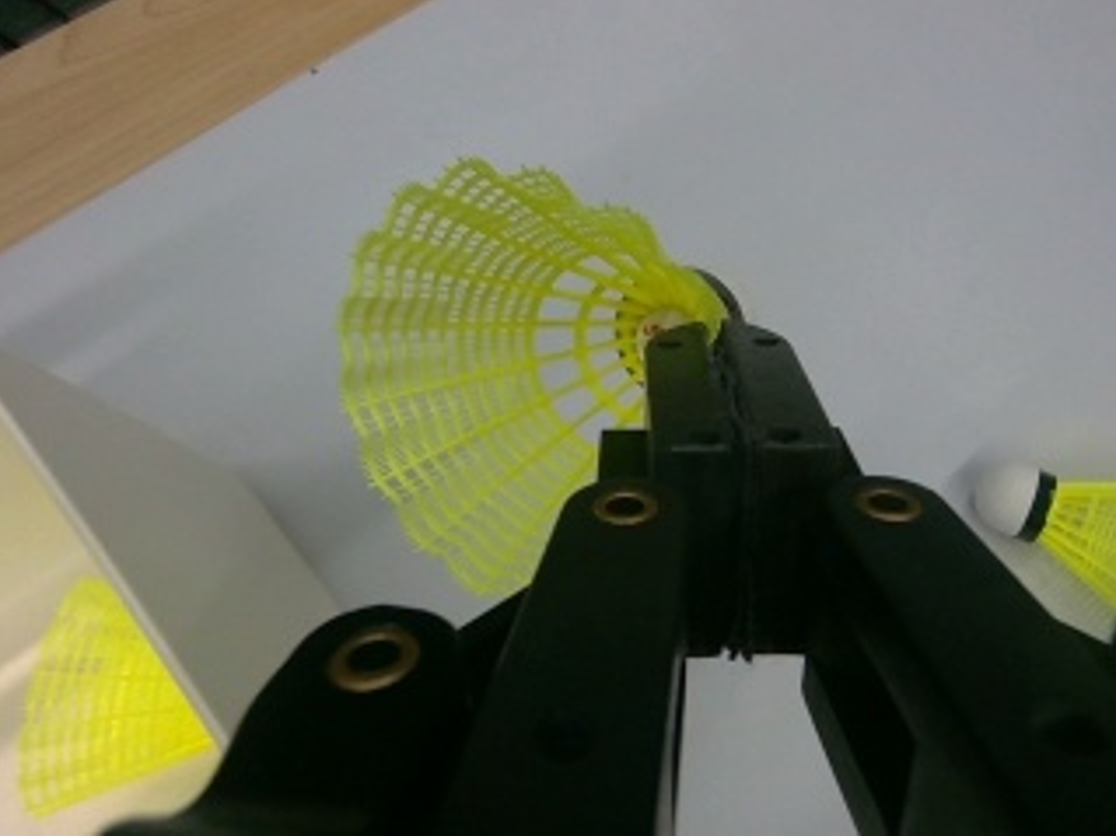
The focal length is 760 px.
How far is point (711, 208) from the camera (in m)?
0.316
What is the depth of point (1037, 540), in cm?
27.3
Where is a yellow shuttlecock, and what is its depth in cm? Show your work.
Pixel: (113, 725)
Edges: (56, 621), (123, 783)
Size in pixels = √((123 − 56)² + (783 − 621)²) = 175 px
Actual size ≈ 4.9 cm
Distance from the camera = focal length × actual size ÷ size in pixels = 760 × 4.9 ÷ 175 = 21.3 cm
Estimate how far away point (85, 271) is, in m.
0.285
